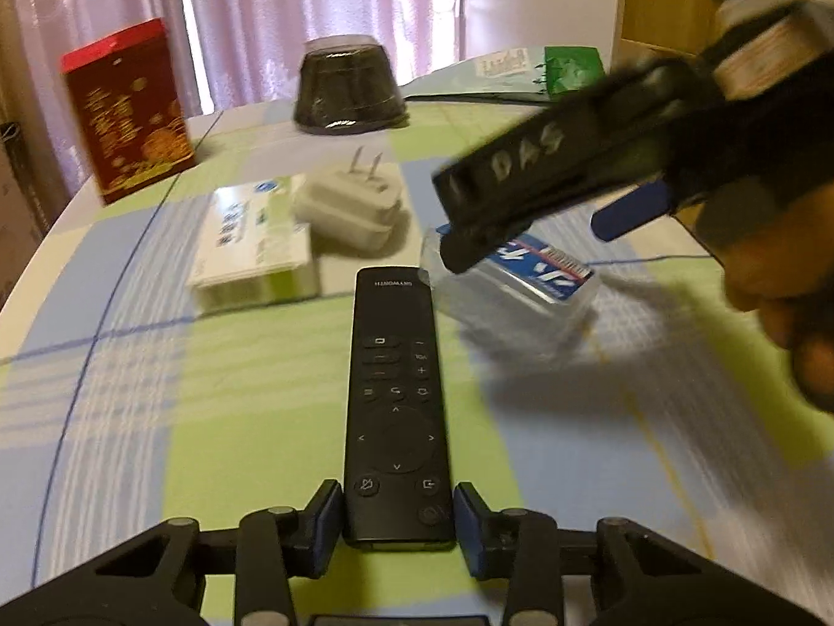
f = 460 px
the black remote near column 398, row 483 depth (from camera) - 155 millimetres
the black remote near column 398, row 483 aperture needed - 36 millimetres
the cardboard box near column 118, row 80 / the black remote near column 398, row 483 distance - 416 millimetres
